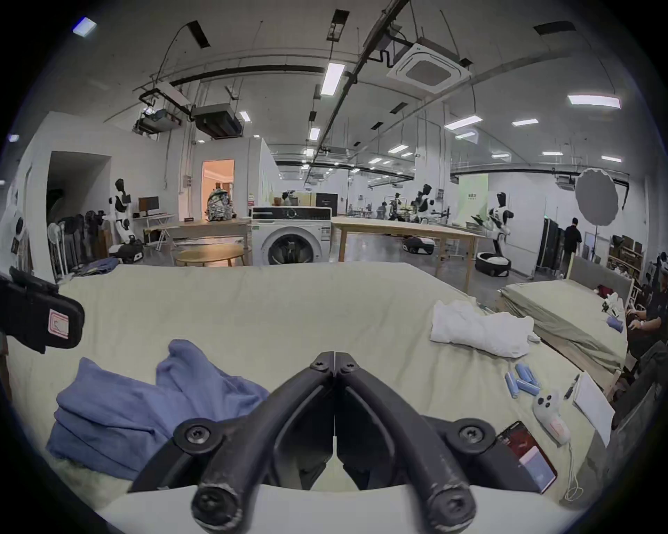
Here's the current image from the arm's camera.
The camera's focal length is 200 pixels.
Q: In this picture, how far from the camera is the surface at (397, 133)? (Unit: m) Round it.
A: approximately 6.63 m
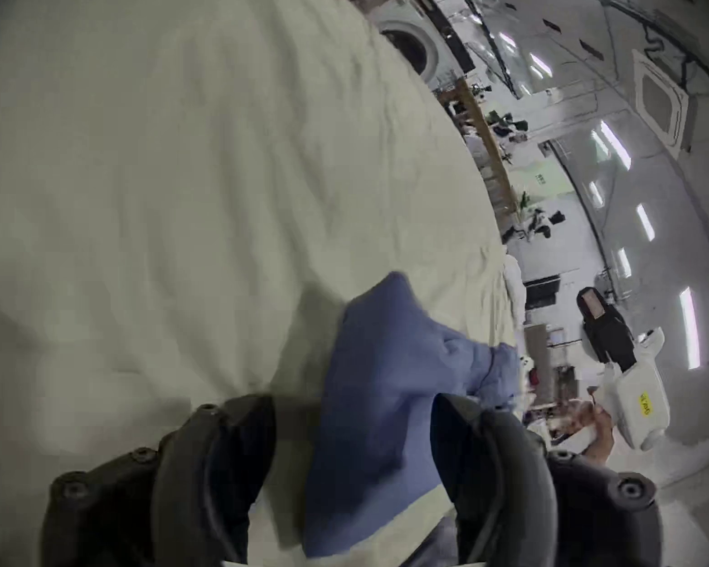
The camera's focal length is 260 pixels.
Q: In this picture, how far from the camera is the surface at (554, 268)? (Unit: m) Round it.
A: approximately 4.35 m
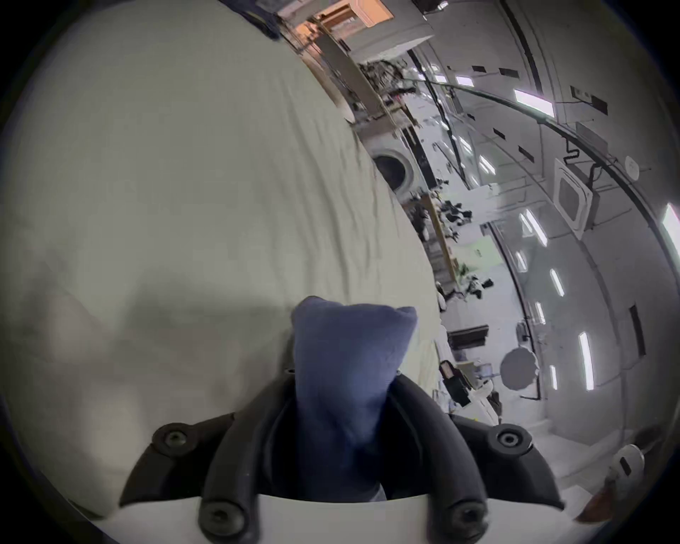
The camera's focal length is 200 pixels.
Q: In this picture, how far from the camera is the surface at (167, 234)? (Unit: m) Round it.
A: approximately 0.13 m
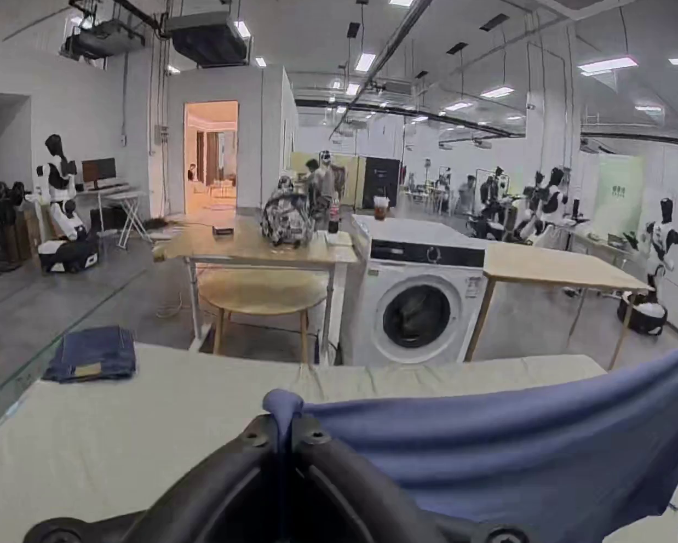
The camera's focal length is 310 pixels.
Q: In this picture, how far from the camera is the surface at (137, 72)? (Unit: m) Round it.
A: approximately 4.10 m
